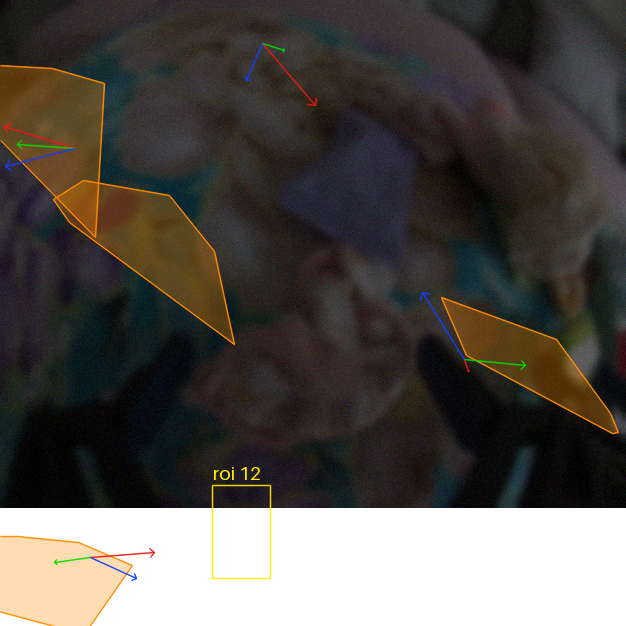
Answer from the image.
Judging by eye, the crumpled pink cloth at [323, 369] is 82 millimetres from the camera.
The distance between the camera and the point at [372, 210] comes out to 132 millimetres.
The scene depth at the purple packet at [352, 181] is 134 millimetres.
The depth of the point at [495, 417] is 59 millimetres.
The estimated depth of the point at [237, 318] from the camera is 120 millimetres.
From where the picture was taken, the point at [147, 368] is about 76 millimetres away.
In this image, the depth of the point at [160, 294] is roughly 115 millimetres.
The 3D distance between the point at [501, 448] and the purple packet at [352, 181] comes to 124 millimetres.
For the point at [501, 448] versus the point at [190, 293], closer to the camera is the point at [501, 448].
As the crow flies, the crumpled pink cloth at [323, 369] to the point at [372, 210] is 79 millimetres.
